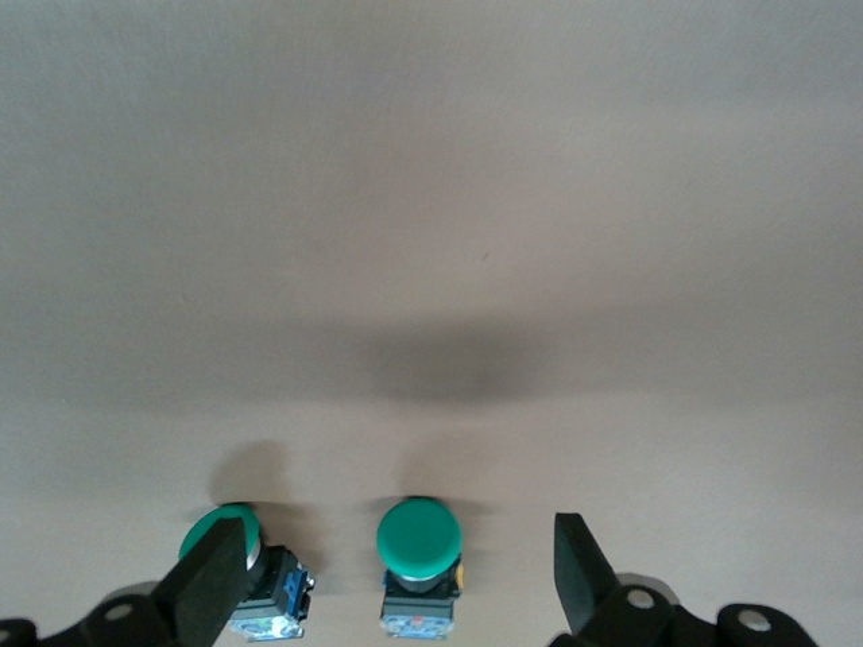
how much left or right till im lined up with the green button at pixel [417, 539]
[cm] Right by 0.2 cm
For the gripper to line up with the green button at pixel [417, 539], what vertical move in the end effector's frame is needed? [cm] Down by 3.8 cm
In the direction the gripper is pointing, how far off is the green button at pixel [417, 539]? [cm] 6.5 cm
